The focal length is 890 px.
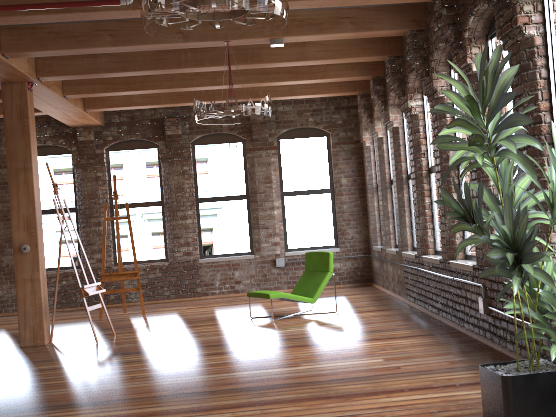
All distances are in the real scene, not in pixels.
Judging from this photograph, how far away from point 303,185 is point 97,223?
3598 mm

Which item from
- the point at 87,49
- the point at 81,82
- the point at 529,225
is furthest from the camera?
the point at 81,82

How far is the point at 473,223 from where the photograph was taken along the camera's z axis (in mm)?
4871

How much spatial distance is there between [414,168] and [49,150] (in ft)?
24.3

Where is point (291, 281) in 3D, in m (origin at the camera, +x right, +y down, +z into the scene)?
(0.24, 1.27, 15.43)

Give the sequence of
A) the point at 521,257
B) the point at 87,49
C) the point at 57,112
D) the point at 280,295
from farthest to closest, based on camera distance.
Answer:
the point at 57,112 → the point at 280,295 → the point at 87,49 → the point at 521,257

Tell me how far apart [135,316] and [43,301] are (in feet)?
9.03

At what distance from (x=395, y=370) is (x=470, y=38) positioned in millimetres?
2943

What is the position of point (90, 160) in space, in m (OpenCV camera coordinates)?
(-3.18, -0.82, 15.32)

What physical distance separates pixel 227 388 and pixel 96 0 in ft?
10.4

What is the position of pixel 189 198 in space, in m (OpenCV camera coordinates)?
(-1.52, -0.17, 15.42)

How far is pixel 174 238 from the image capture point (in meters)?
15.4

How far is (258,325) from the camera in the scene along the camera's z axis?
10.7 m

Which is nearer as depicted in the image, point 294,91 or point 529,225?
point 529,225

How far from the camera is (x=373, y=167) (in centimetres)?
1497

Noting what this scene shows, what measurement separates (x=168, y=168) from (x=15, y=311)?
3.52 meters

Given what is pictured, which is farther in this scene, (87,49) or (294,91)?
(294,91)

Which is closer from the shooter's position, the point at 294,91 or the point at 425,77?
the point at 425,77

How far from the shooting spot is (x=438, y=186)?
30.8ft

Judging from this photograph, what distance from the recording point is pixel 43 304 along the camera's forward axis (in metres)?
10.5

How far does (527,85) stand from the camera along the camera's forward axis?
6226mm

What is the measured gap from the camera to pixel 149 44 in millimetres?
9124

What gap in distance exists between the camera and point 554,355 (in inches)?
181
